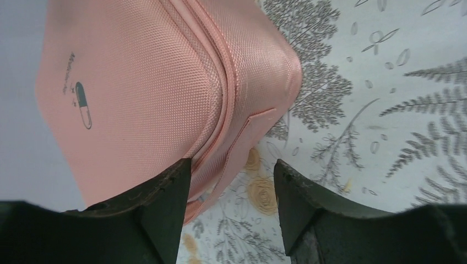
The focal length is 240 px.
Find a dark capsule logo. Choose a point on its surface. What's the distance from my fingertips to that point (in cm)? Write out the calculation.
Where the fingertips would meet: pixel (231, 164), depth ≈ 14.9 cm
Dark capsule logo: pixel (78, 87), depth ≈ 20.8 cm
Forward = object depth - fingertip depth = 20.8 - 14.9 = 5.9 cm
Right of the fingertips ≈ -13.6 cm
Down from the fingertips ≈ -6.0 cm
Distance = √(forward² + right² + down²) = √(5.9² + (-13.6)² + (-6.0)²) = 16.0 cm
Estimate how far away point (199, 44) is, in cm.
12.7
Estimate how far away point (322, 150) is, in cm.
18.7
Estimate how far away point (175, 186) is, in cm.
10.9
